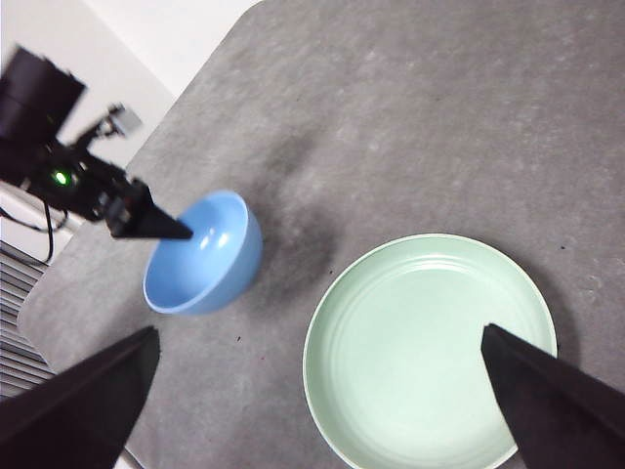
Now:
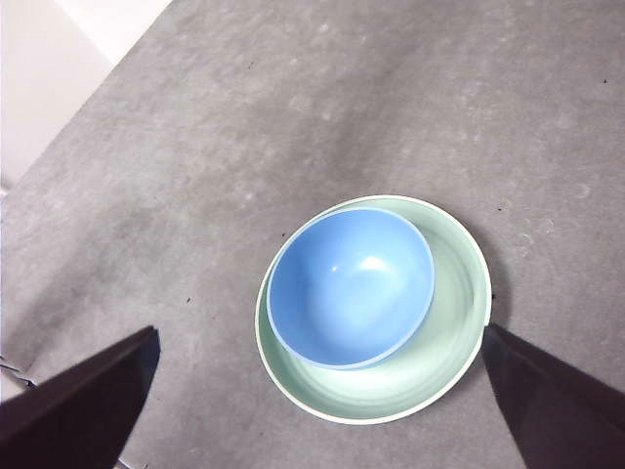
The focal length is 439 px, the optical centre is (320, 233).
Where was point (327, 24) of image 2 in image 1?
[374, 52]
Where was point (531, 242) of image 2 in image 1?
[600, 285]
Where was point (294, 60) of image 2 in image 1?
[341, 90]
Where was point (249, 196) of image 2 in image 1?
[297, 232]
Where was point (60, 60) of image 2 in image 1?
[127, 96]
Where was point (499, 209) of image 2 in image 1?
[562, 247]
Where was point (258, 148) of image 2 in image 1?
[305, 181]
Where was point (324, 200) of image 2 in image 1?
[372, 236]
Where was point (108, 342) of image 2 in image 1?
[165, 378]
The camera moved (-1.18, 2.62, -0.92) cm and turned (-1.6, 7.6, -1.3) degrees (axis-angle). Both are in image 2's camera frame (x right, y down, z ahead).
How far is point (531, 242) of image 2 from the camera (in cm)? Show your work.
In image 1: (600, 285)
Lens distortion: small
With the camera's turn undone = (600, 285) rotated by (1.6, -7.6, 1.3) degrees = (522, 275)
Shift in y = 275 - 242 = 33 px
Pixels from centre = 275 - 233 = 42 px
Depth = (focal length * move down - pixels from centre * move ahead) / shift = (439 * 2.62 - 42 * (-0.92)) / 33 = (1150.18 - (-38.64)) / 33 = 1188.82 / 33 = 36.0 cm
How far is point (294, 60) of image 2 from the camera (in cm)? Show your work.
In image 1: (341, 90)
Lens distortion: small
With the camera's turn undone = (341, 90) rotated by (1.6, -7.6, 1.3) degrees = (286, 76)
Shift in y = 76 - 60 = 16 px
Pixels from centre = 76 - 233 = -157 px
Depth = (focal length * move down - pixels from centre * move ahead) / shift = (439 * 2.62 - (-157) * (-0.92)) / 16 = (1150.18 - 144.44) / 16 = 1005.74 / 16 = 62.9 cm
